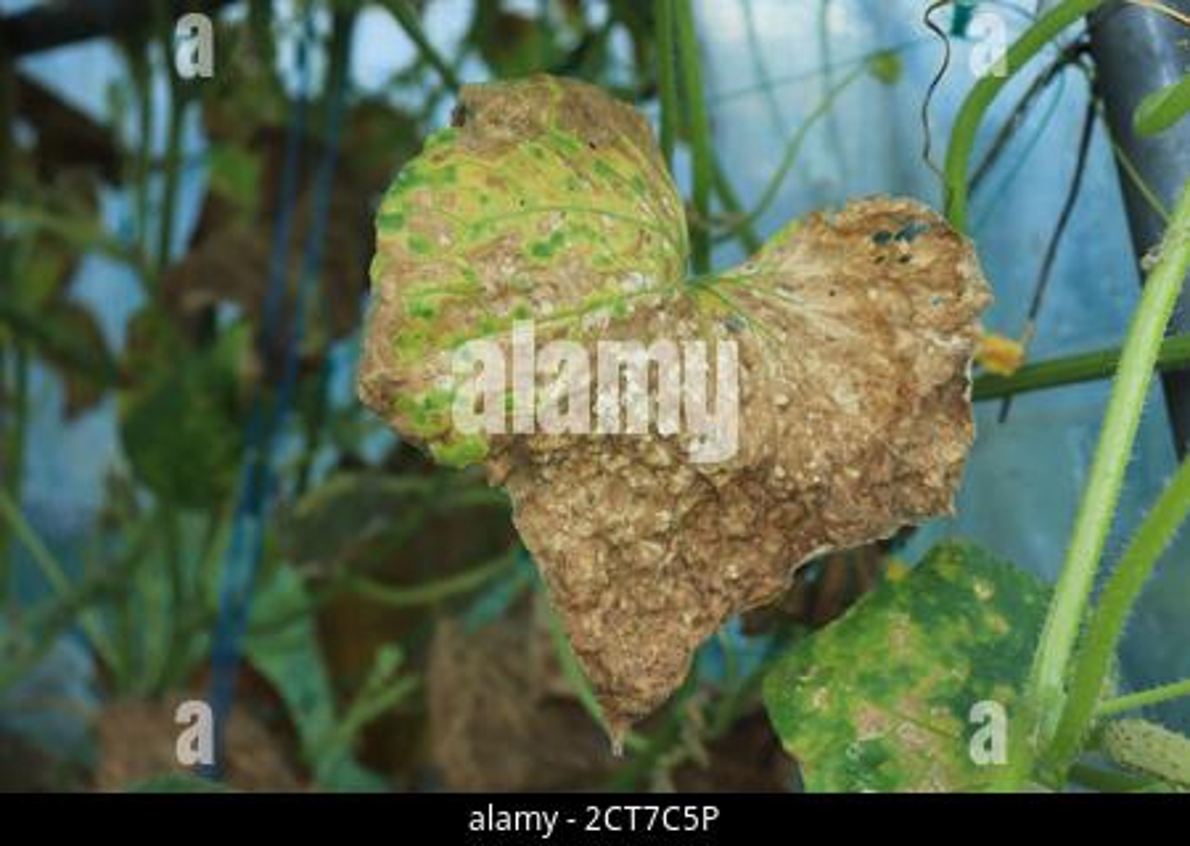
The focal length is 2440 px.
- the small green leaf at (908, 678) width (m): 0.07
